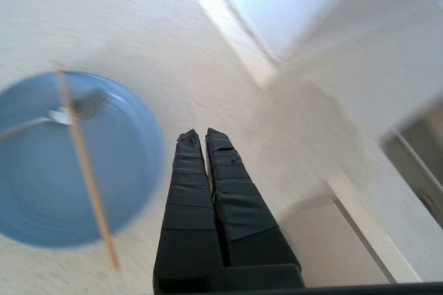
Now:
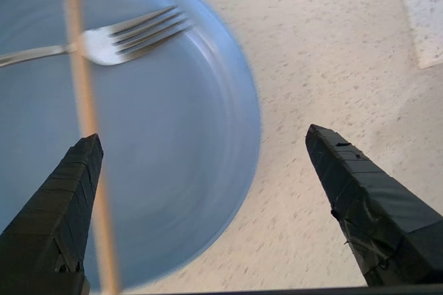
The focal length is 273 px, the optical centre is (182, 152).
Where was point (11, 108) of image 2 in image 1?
[13, 156]
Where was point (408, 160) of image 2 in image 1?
[272, 143]
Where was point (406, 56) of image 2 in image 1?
[249, 86]
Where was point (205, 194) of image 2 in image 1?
[138, 183]
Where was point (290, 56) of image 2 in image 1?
[177, 99]
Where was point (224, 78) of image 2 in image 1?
[137, 117]
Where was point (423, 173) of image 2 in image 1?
[285, 150]
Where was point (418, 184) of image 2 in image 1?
[284, 157]
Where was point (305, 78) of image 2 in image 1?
[190, 109]
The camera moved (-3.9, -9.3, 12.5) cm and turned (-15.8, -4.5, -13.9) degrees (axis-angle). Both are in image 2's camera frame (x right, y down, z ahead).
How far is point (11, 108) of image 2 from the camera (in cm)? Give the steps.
Same point in image 1: (13, 156)
Lens distortion: small
With the camera's turn undone = (13, 156) rotated by (15.8, 4.5, 13.9) degrees = (46, 42)
Parallax in y = 42 - 108 = -66 px
Pixels from centre = 42 - 152 = -110 px
Depth = (focal length * move down - pixels from centre * move ahead) / parallax = (273 * (-9.3) - (-110) * 12.5) / (-66) = (-2538.9 - (-1375)) / (-66) = -1163.9 / (-66) = 17.6 cm
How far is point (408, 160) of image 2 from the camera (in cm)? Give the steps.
Same point in image 1: (272, 143)
Lens distortion: too large to triangulate
Depth ~ 25.9 cm
